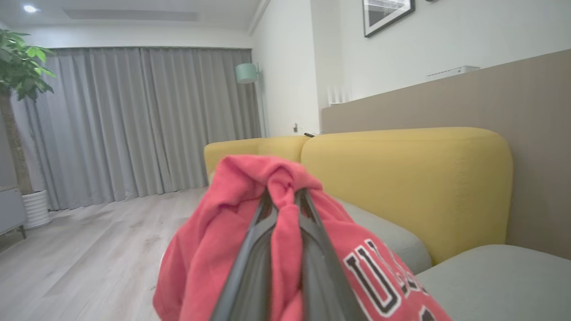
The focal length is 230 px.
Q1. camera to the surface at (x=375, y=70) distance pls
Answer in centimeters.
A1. The surface at (x=375, y=70) is at a depth of 161.8 centimeters.

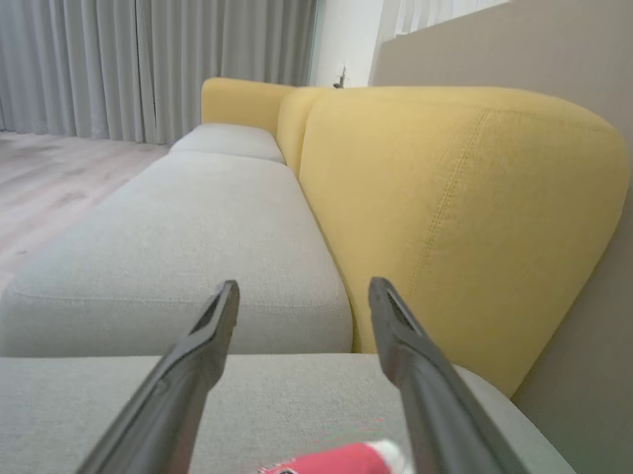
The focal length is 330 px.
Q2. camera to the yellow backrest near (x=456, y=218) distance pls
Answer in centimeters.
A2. The yellow backrest near (x=456, y=218) is at a depth of 41.6 centimeters.

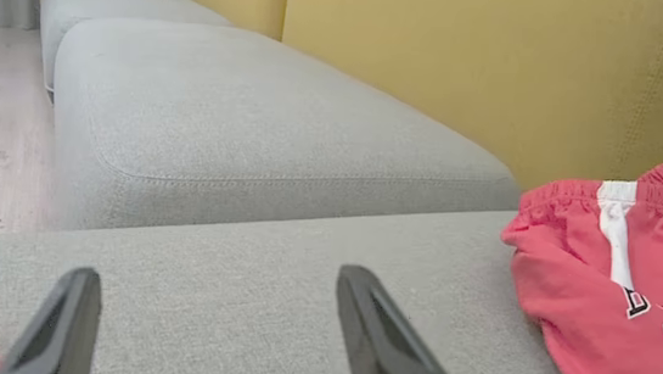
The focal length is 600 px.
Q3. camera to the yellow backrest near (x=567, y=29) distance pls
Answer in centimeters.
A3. The yellow backrest near (x=567, y=29) is at a depth of 83.6 centimeters.

